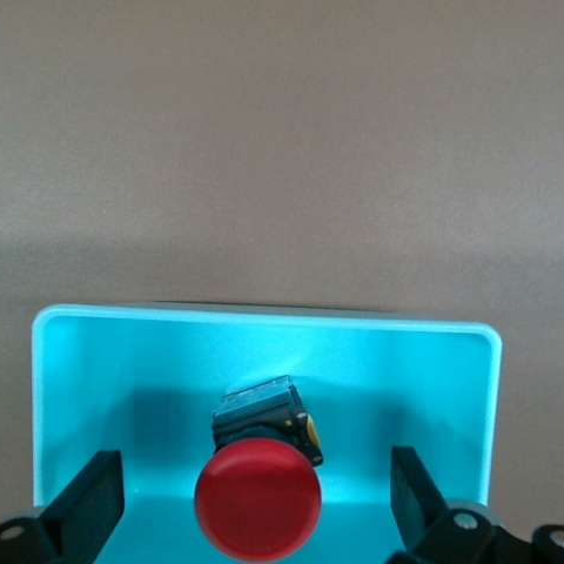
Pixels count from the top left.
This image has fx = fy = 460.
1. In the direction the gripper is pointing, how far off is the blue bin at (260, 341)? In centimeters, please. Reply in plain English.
For the fingertips to be even with the blue bin at (260, 341), the arm must advance 4.9 cm.
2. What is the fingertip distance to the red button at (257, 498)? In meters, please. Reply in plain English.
Right now, the red button at (257, 498) is 0.029 m from the gripper tips.
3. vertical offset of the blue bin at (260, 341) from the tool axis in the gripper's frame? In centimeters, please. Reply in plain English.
The up/down move of the end effector in its own frame that lines it up with the blue bin at (260, 341) is 3.3 cm up.
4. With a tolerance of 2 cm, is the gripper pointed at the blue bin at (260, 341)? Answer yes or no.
No
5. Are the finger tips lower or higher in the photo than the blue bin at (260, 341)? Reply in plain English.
The finger tips are lower in the photo.
